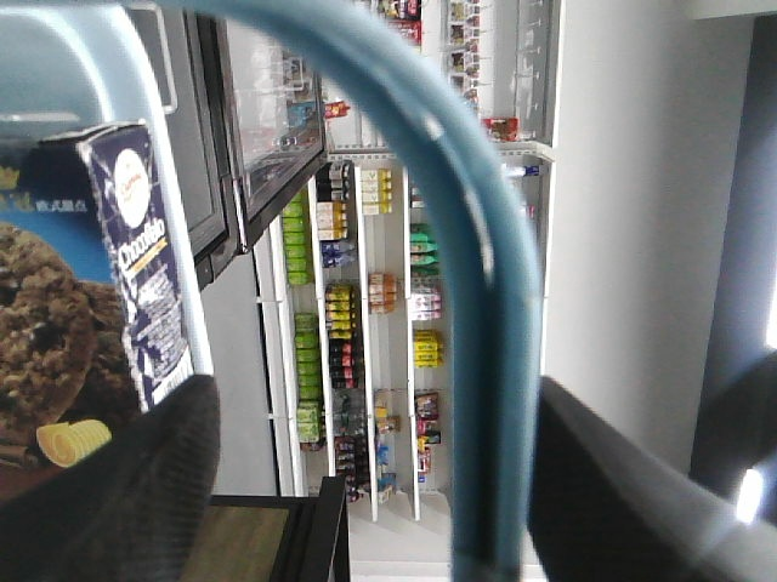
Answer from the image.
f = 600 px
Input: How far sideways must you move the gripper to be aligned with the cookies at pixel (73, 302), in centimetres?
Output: 8.8 cm to the left.
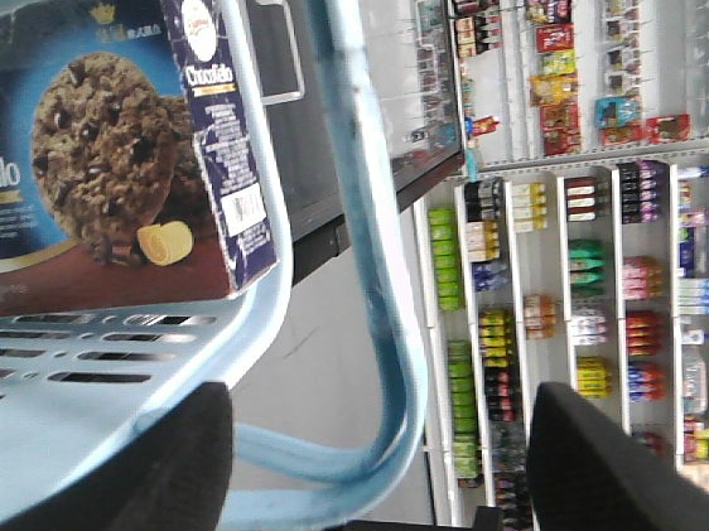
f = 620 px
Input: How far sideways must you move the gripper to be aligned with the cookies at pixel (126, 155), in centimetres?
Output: 9.9 cm to the left.
